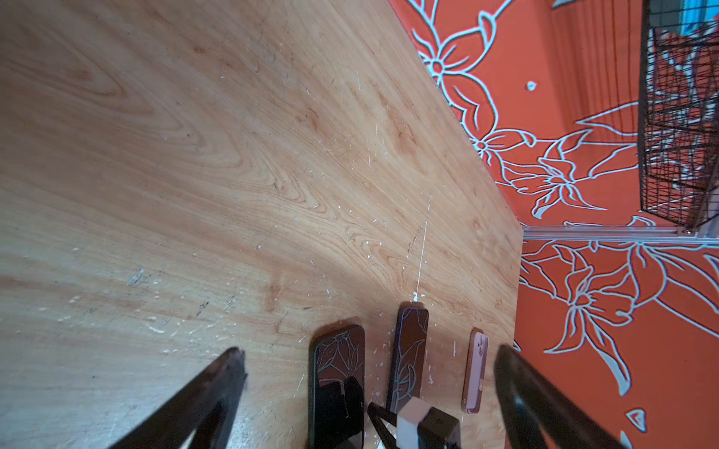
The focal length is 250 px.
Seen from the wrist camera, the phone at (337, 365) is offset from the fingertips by 2.9 cm left.
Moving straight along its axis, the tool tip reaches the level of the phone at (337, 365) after 12.3 cm.
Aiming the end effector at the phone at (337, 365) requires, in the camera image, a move down.
